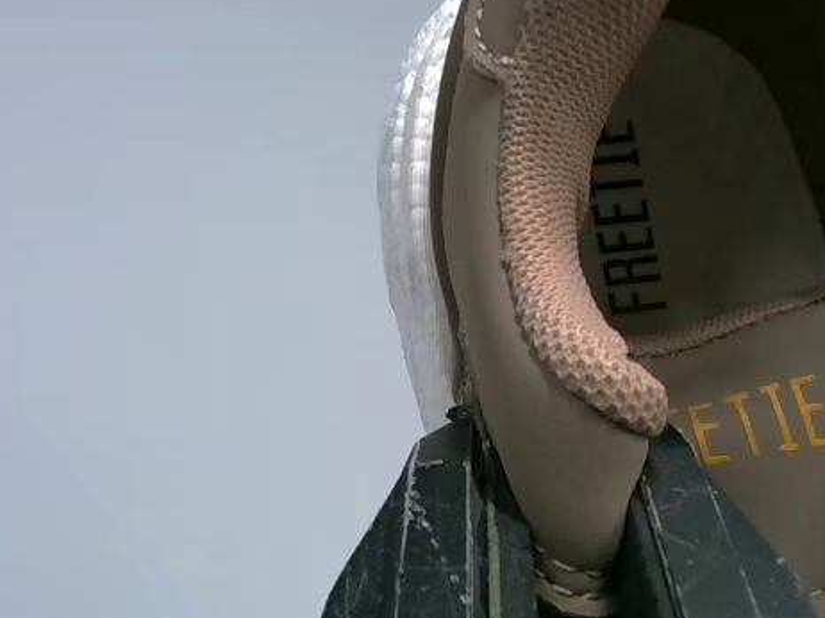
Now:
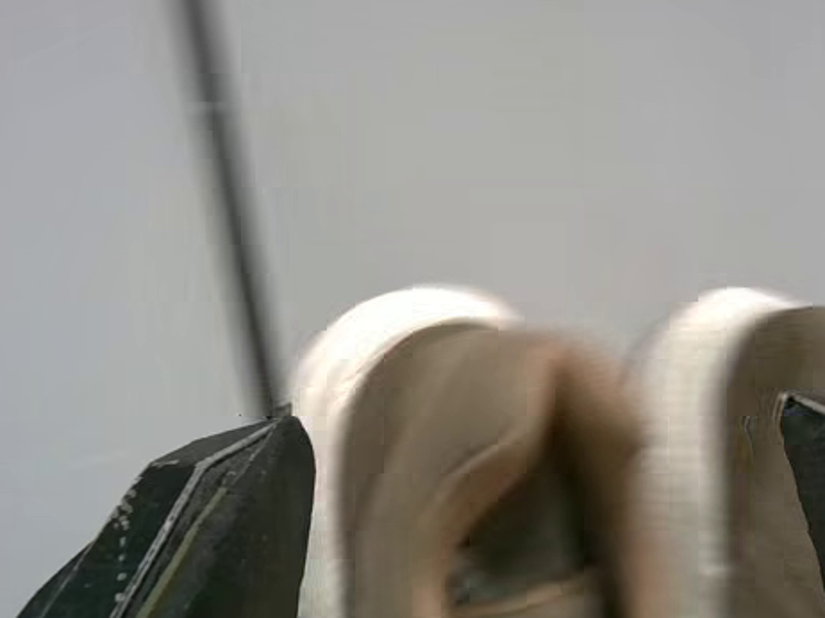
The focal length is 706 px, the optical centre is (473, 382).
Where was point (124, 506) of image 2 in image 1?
on the gripper
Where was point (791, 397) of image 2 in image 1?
on the gripper
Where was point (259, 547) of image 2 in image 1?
on the gripper
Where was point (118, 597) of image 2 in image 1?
on the gripper
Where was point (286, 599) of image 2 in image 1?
on the gripper
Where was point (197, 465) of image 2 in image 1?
on the gripper
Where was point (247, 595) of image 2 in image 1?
on the gripper
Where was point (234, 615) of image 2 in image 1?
on the gripper
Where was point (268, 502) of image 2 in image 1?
on the gripper
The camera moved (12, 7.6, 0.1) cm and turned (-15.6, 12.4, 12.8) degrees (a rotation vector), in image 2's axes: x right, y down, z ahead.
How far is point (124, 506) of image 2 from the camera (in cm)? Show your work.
Same point in image 1: it moves with the camera, so can't triangulate
Depth ≈ 6.9 cm
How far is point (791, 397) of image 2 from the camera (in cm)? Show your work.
Same point in image 1: it moves with the camera, so can't triangulate
Depth ≈ 10.5 cm
